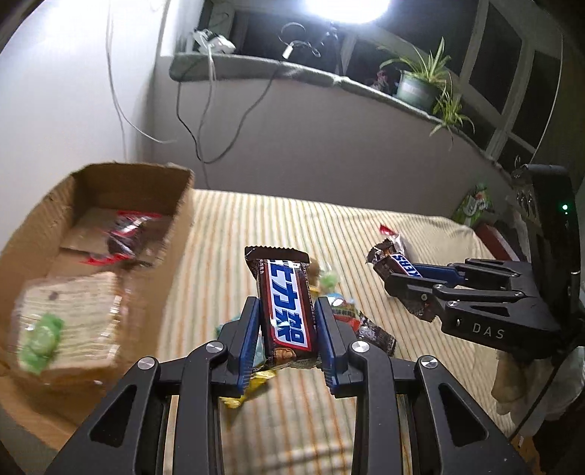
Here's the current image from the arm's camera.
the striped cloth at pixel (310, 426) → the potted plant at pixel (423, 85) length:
841 mm.
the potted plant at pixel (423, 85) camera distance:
525 mm.
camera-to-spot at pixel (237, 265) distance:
220 mm.
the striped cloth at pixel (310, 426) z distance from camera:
123 mm.
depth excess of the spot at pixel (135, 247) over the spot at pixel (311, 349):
74 mm.
